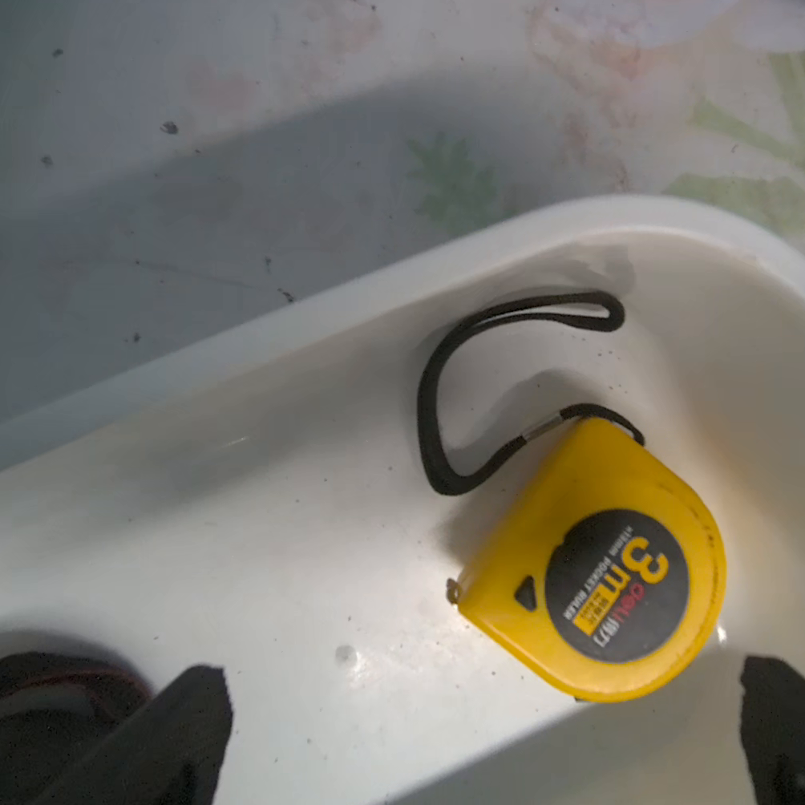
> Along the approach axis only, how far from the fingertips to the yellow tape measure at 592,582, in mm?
30 mm in the pointing direction.
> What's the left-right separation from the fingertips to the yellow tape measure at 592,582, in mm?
26 mm to the right.
